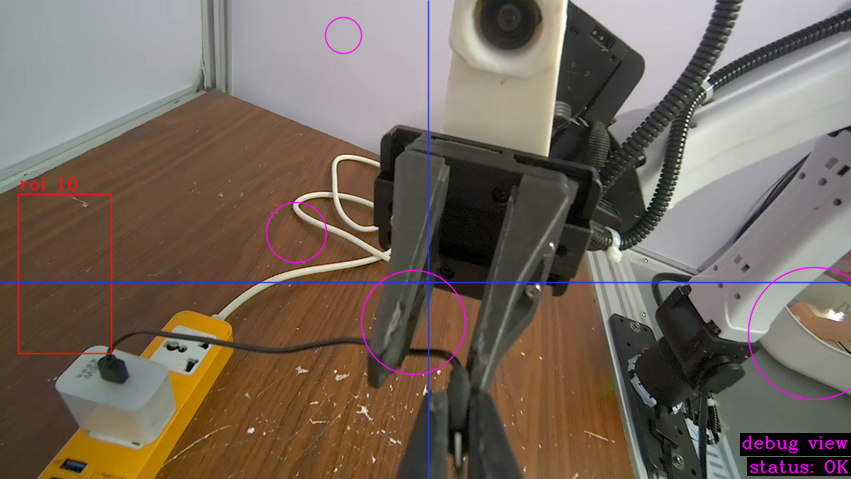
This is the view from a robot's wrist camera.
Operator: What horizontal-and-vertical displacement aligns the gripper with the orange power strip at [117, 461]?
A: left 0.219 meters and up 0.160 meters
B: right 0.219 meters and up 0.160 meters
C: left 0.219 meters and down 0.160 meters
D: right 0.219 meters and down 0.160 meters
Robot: C
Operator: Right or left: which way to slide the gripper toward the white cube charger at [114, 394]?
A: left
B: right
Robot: A
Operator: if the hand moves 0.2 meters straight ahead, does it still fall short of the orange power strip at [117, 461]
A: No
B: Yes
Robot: A
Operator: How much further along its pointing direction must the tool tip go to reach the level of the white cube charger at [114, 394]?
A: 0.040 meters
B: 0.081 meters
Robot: B
